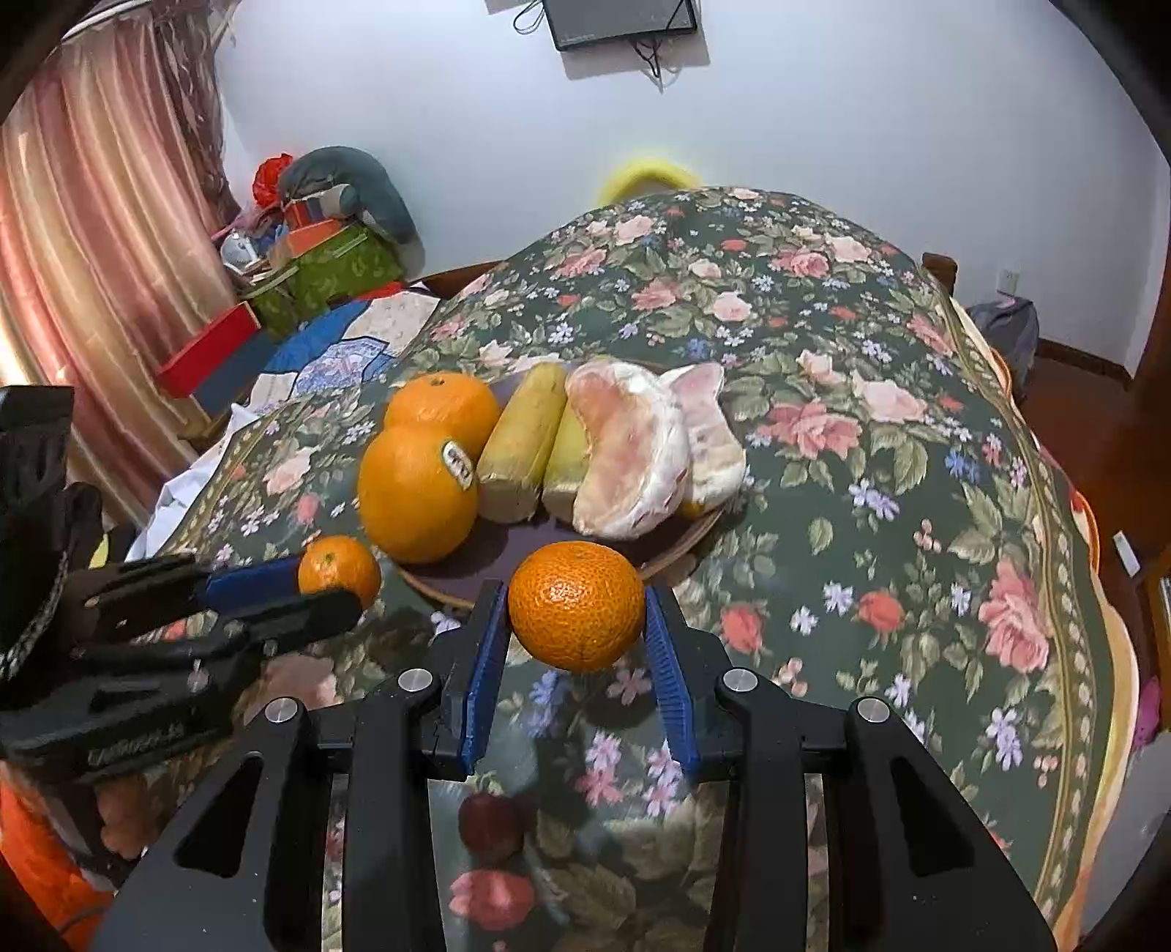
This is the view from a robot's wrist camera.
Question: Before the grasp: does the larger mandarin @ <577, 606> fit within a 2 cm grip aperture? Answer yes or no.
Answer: No.

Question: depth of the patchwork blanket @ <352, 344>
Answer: 85.7 cm.

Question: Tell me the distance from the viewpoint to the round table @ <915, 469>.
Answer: 19.0 cm.

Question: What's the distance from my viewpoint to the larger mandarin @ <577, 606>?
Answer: 10.2 cm.

